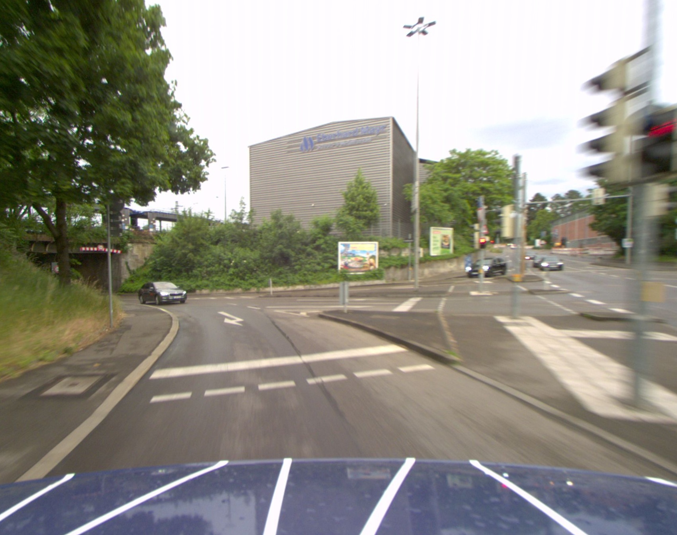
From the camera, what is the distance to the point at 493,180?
5011cm

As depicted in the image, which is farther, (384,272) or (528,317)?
(384,272)

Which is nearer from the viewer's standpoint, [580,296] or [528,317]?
[528,317]

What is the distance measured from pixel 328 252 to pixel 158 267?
1675 cm

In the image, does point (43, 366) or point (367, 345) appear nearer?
point (43, 366)

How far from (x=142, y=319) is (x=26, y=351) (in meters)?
7.92

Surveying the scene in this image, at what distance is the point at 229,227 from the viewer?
37.9m

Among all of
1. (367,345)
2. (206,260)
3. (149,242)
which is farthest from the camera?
(149,242)

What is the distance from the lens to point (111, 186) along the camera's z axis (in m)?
8.37

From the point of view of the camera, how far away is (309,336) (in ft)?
31.4

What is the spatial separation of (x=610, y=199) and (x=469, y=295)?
1680 cm

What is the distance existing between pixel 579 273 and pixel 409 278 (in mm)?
13758

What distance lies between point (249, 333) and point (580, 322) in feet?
29.6

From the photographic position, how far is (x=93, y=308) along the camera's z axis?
10.7 m

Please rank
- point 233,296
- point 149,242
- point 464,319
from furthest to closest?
point 149,242 > point 233,296 > point 464,319

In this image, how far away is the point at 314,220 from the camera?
43.2m

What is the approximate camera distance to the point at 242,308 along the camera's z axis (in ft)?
56.1

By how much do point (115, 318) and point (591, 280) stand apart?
28.1m

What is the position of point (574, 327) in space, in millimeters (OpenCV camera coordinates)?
(5757, 1508, 9928)

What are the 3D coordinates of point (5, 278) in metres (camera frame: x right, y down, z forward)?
(-10.43, 0.31, 10.05)

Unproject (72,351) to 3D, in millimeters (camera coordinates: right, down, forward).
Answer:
(-5653, 1774, 6967)

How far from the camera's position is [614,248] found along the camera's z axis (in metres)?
75.8

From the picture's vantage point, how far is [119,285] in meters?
34.1
